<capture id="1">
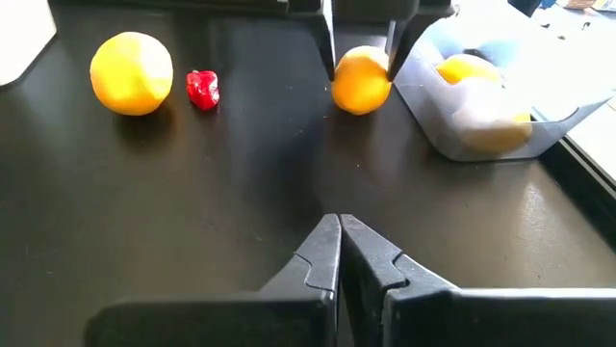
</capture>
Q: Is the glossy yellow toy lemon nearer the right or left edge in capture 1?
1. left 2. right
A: 2
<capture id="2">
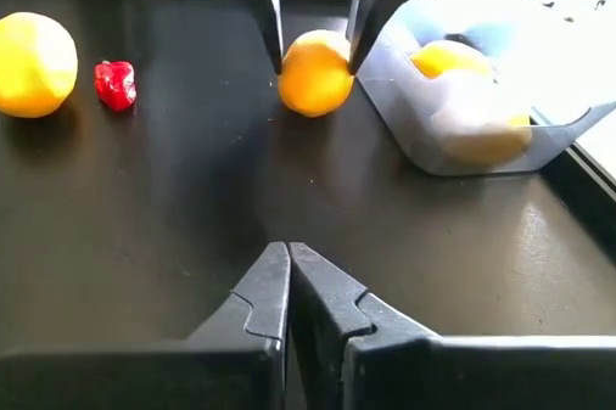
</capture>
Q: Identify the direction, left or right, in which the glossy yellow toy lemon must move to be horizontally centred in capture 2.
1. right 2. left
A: 2
